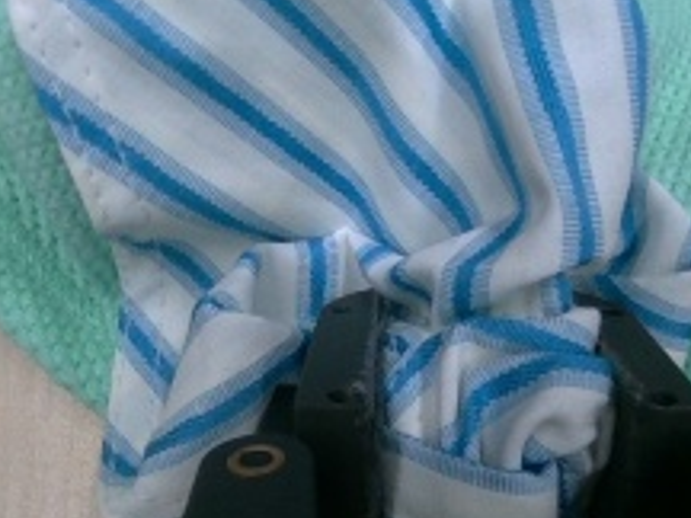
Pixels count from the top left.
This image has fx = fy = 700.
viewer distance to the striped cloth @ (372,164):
94 millimeters
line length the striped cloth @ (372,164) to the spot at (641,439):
49 millimeters
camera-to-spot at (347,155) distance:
95 millimeters
